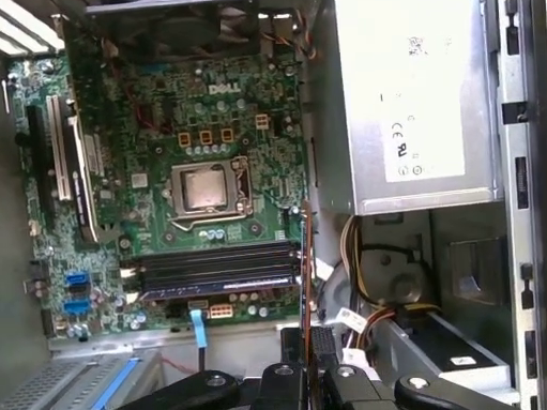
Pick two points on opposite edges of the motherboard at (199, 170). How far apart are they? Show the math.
Physical size ≈ 24.5 cm
Edges: (25, 186), (306, 161)
Size in the image = √((306 - 25)² + (186 - 161)²) = 282 px
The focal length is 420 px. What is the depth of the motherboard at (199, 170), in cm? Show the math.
Depth = focal length · physical size / size in the image = 420 · 24.5 / 282 = 36.5 cm
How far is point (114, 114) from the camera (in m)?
0.36
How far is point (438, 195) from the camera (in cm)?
22.8
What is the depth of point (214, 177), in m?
0.36
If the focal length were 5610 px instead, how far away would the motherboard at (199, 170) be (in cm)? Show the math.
Depth = focal length · physical size / size in the image = 5610 · 24.5 / 282 = 487.4 cm
